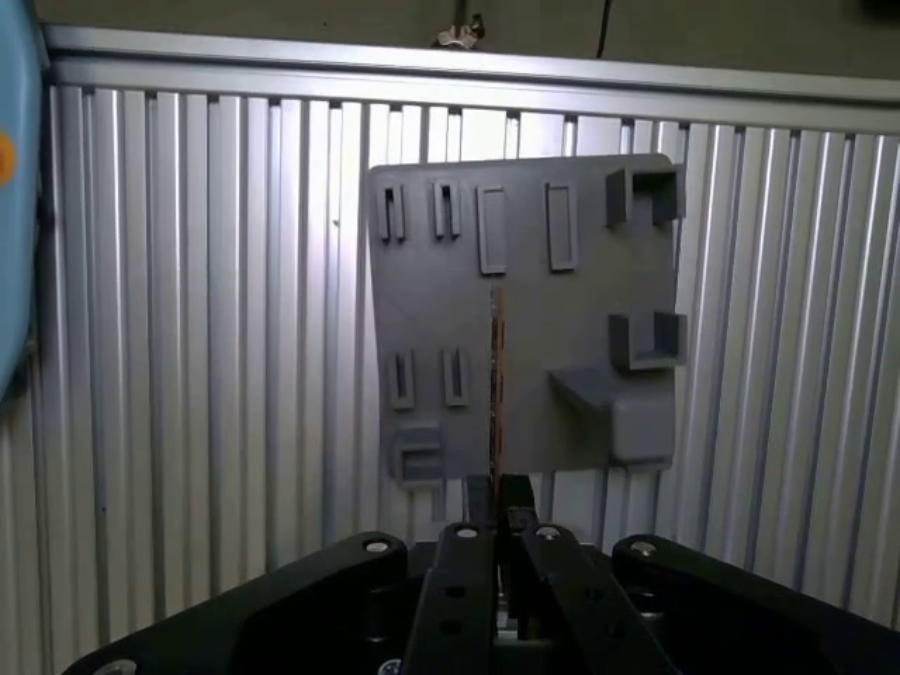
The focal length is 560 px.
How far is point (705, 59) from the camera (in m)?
1.111
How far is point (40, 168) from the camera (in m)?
0.358
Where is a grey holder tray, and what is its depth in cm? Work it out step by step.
Position in the image: (570, 232)
Edge pixels: (523, 161), (539, 470)
Span in the image = sqrt((539 - 523)**2 + (470 - 161)**2) = 309 px
Real span ~ 21.3 cm
Depth = focal length * real span / span in the image = 560 * 21.3 / 309 = 38.6 cm
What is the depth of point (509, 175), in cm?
36.7
